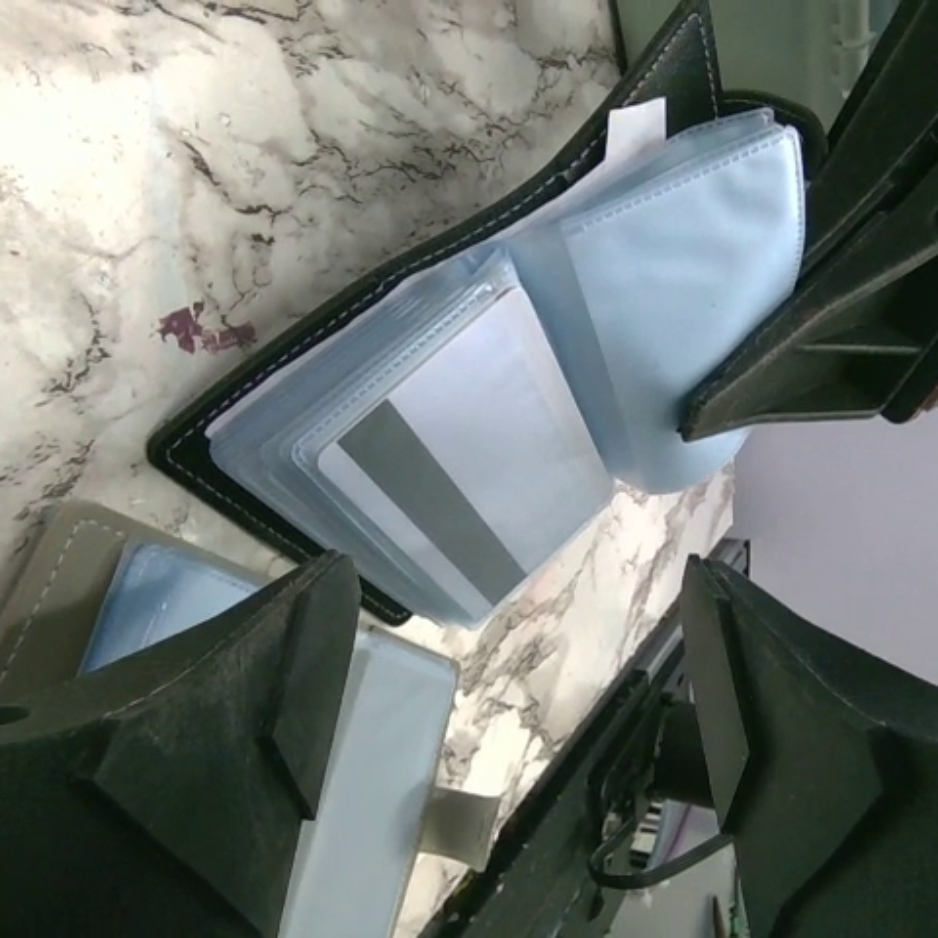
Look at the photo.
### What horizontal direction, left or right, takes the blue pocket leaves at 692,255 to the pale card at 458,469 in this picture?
left

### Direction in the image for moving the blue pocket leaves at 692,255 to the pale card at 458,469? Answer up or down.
down

